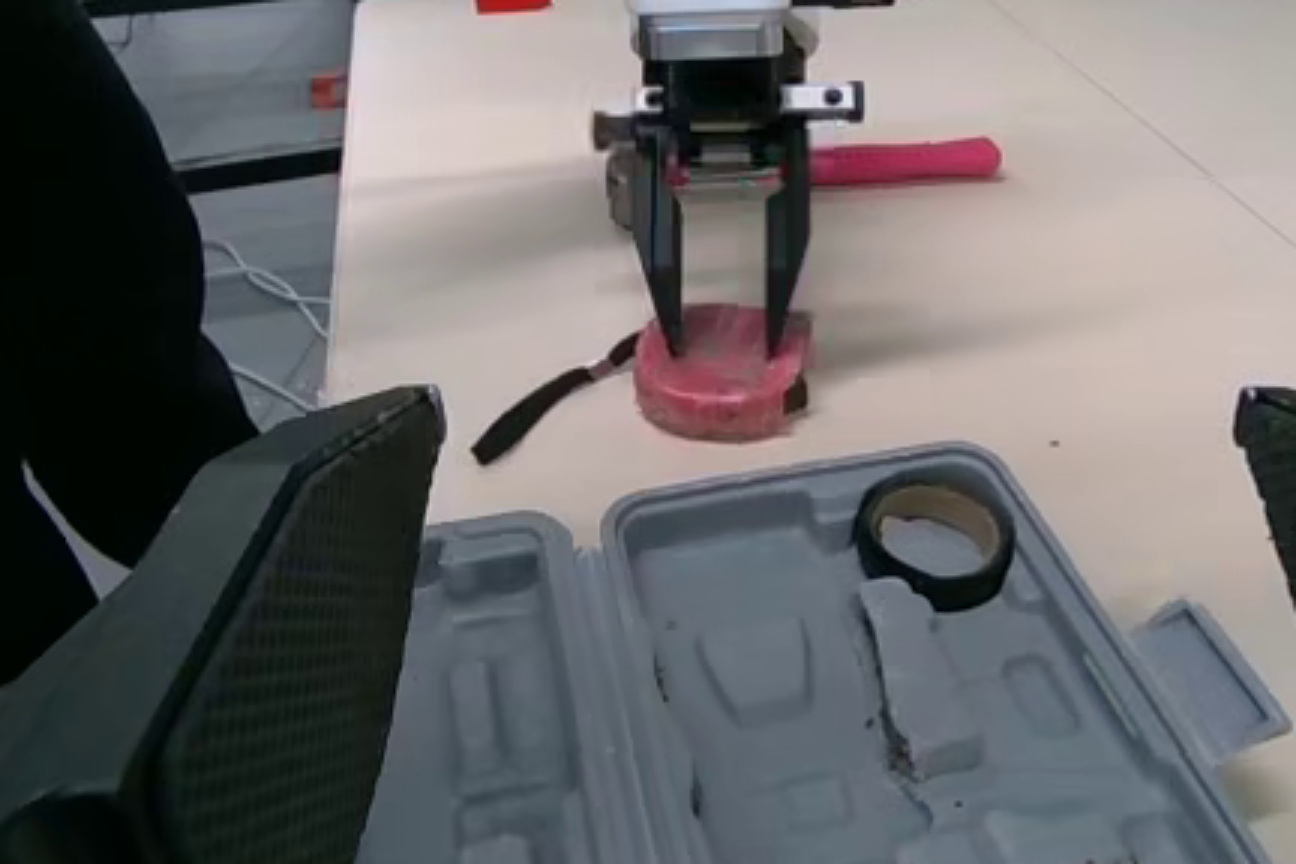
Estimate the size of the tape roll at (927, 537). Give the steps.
True span ≈ 4.3 cm
Endpoints: (862, 504), (1007, 577)
Span in pixels = √((1007 - 862)² + (577 - 504)²) = 162 px
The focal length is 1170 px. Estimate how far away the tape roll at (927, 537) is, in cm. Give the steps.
Depth = focal length · true span / span in pixels = 1170 · 4.3 / 162 = 31.1 cm
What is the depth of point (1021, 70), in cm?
61.8
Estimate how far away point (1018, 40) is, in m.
0.655
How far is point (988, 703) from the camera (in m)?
0.275
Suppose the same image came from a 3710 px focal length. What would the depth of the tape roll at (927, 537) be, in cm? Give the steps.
Depth = focal length · true span / span in pixels = 3710 · 4.3 / 162 = 98.5 cm
